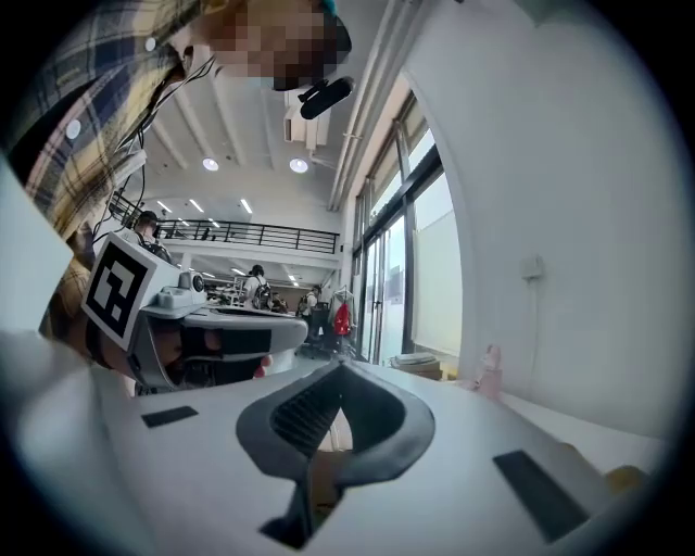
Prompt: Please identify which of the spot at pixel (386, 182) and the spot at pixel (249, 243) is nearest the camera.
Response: the spot at pixel (386, 182)

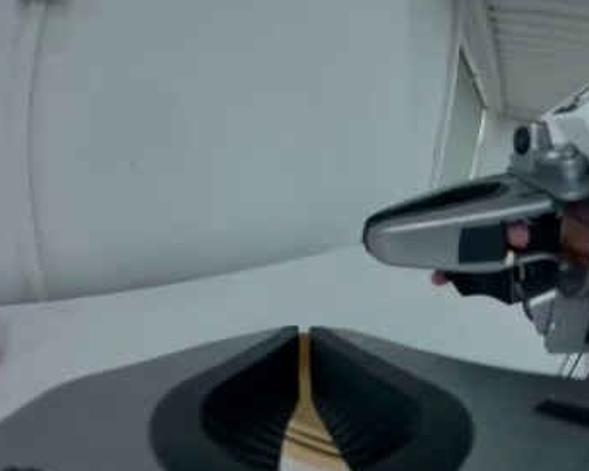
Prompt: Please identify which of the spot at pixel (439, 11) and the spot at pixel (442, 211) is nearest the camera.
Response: the spot at pixel (442, 211)

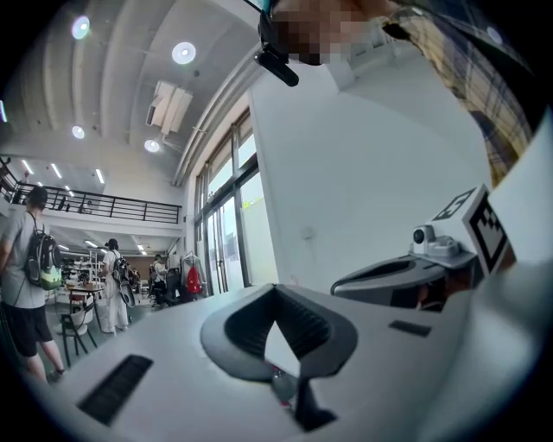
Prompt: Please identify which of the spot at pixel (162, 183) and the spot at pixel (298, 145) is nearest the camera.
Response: the spot at pixel (298, 145)

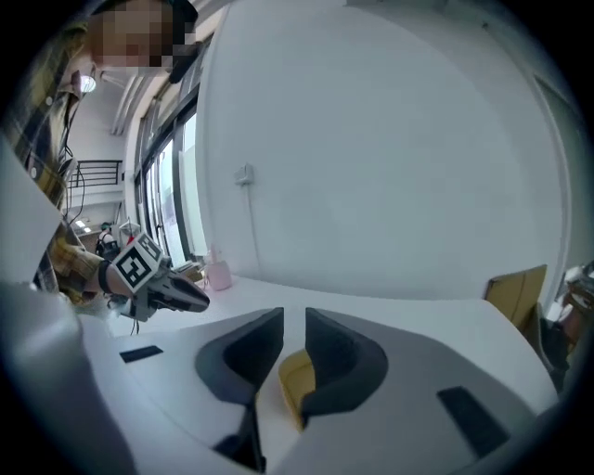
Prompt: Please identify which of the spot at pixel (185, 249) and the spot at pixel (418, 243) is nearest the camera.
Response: the spot at pixel (418, 243)

